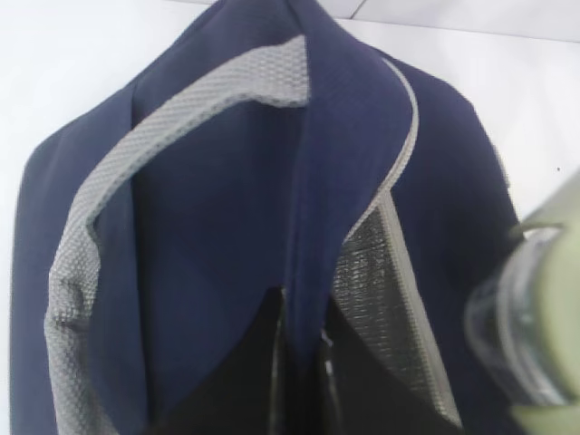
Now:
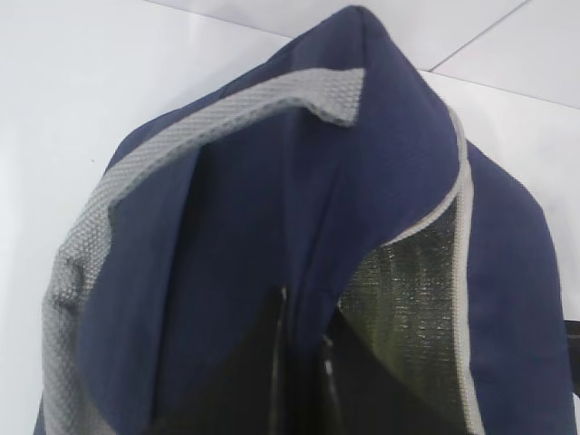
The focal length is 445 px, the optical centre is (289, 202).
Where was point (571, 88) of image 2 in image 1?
[510, 13]
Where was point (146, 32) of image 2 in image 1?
[23, 17]
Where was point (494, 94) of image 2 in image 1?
[429, 32]
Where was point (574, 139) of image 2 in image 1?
[523, 66]
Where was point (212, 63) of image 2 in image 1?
[103, 40]
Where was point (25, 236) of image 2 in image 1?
out of view
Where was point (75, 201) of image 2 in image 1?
out of view
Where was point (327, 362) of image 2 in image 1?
on the gripper
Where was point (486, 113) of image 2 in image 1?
[422, 53]
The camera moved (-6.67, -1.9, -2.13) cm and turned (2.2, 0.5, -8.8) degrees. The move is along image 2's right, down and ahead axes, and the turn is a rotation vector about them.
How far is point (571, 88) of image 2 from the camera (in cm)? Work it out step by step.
Same point in image 1: (510, 13)
Lens distortion: small
Corrected for the turn = (510, 13) rotated by (-2.2, -0.5, 8.8) degrees = (527, 68)
Parallax in x = 527 - 571 = -44 px
Pixels from centre = 527 - 289 = 238 px
Depth = (focal length * move right - pixels from centre * move ahead) / parallax = (445 * (-6.67) - 238 * (-2.13)) / (-44) = (-2968.15 - (-506.94)) / (-44) = -2461.21 / (-44) = 55.9 cm
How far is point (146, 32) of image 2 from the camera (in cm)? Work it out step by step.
Same point in image 1: (23, 17)
Lens distortion: small
Corrected for the turn = (23, 17) rotated by (-2.2, -0.5, 8.8) degrees = (52, -2)
Parallax in x = 52 - 146 = -94 px
Pixels from centre = 52 - 289 = -237 px
Depth = (focal length * move right - pixels from centre * move ahead) / parallax = (445 * (-6.67) - (-237) * (-2.13)) / (-94) = (-2968.15 - 504.81) / (-94) = -3472.96 / (-94) = 36.9 cm
